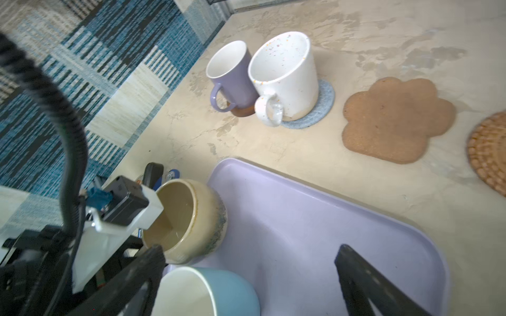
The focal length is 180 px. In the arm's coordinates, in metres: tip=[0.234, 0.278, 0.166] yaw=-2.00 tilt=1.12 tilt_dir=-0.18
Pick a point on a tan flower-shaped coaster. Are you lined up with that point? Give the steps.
Tan flower-shaped coaster: pixel (398, 114)
Spot straight below the gripper: (306, 270)
Gap right in the image ~ 0.150 m
Gap up in the image ~ 0.159 m
Image right, in the arm's axes = (cos(yaw), sin(yaw)) = (cos(-2.00), sin(-2.00)) = (-0.416, -0.909)
Image up, in the arm's axes = (-sin(yaw), cos(yaw)) = (0.909, -0.416)
Move = gap right * image right + gap up * image up = 0.150 * (-0.416, -0.909) + 0.159 * (0.909, -0.416) = (0.082, -0.202) m
Target = tip + move = (0.234, 0.278) + (0.082, -0.202) = (0.316, 0.076) m
Distance to move = sqrt(0.082**2 + (-0.202)**2) = 0.218 m
Lined up (within 0.02 m)? 0.218 >= 0.02, so no
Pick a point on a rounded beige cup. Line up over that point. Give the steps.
Rounded beige cup: pixel (188, 228)
Spot straight below the gripper: (306, 270)
Gap right in the image ~ -0.106 m
Gap up in the image ~ 0.037 m
Image right, in the arm's axes = (cos(yaw), sin(yaw)) = (cos(-2.00), sin(-2.00)) = (-0.416, -0.909)
Image up, in the arm's axes = (-sin(yaw), cos(yaw)) = (0.909, -0.416)
Move = gap right * image right + gap up * image up = -0.106 * (-0.416, -0.909) + 0.037 * (0.909, -0.416) = (0.078, 0.081) m
Target = tip + move = (0.234, 0.278) + (0.078, 0.081) = (0.312, 0.359) m
Distance to move = sqrt(0.078**2 + 0.081**2) = 0.112 m
Already lined up (within 0.02 m)? 0.112 >= 0.02, so no
